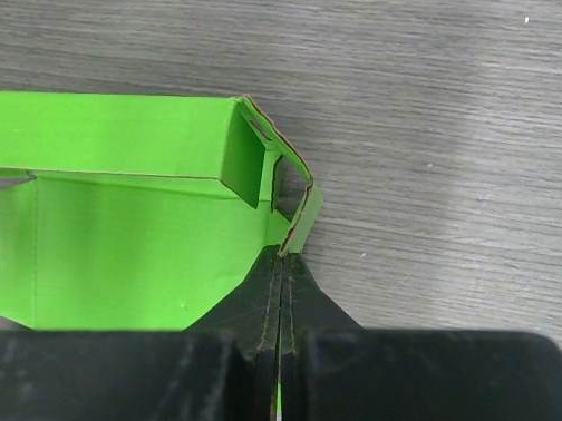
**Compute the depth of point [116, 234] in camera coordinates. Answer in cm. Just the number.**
21

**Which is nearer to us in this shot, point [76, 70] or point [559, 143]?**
point [559, 143]

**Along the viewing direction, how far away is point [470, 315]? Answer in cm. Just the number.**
19

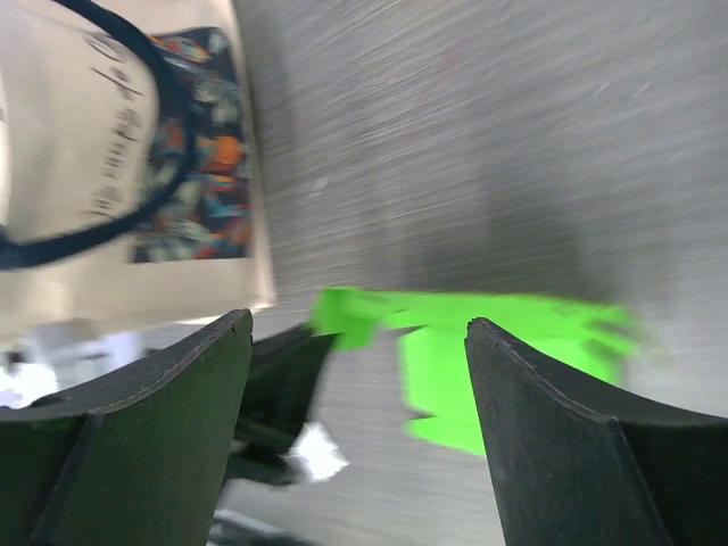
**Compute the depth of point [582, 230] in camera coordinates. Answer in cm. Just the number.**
28

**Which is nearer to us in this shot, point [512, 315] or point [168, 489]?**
point [168, 489]

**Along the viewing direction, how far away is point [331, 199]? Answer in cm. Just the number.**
40

